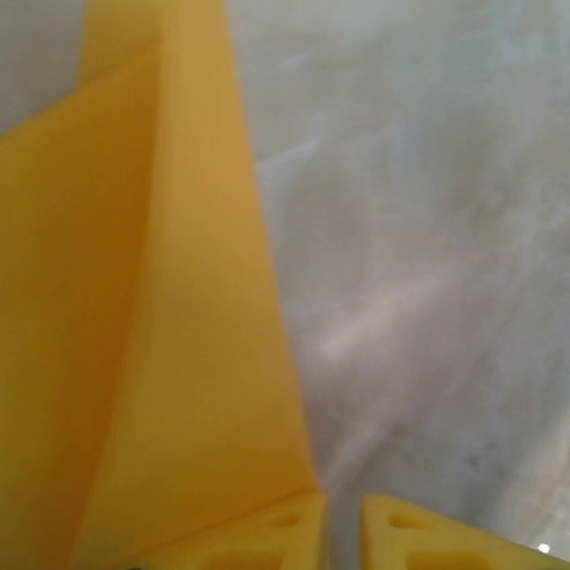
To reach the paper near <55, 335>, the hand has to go left.
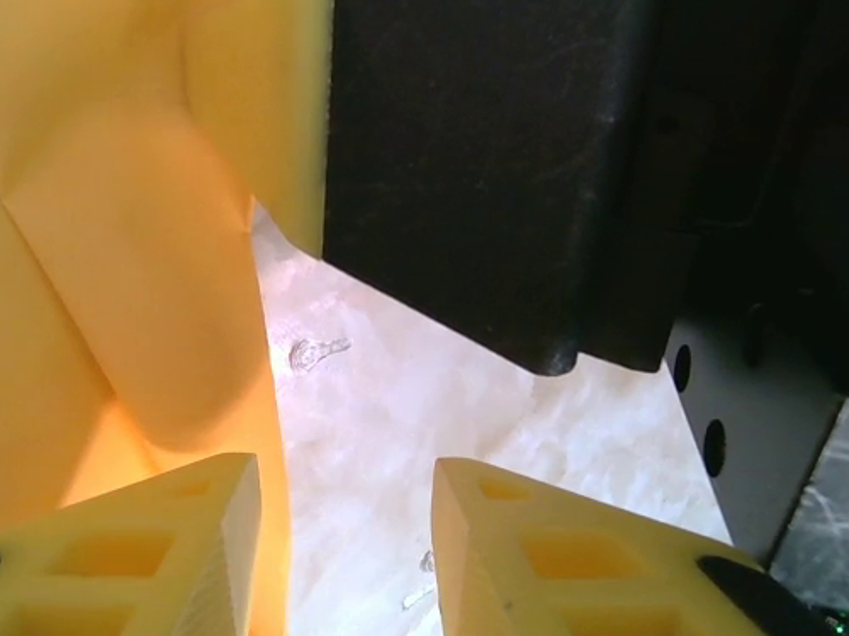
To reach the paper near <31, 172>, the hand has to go left.
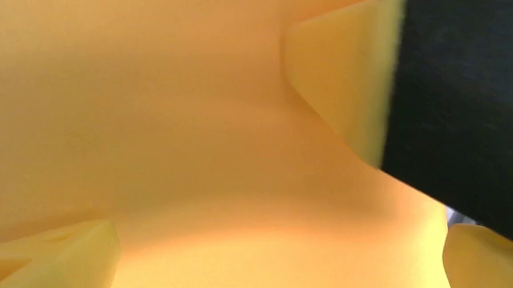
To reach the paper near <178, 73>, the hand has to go left.
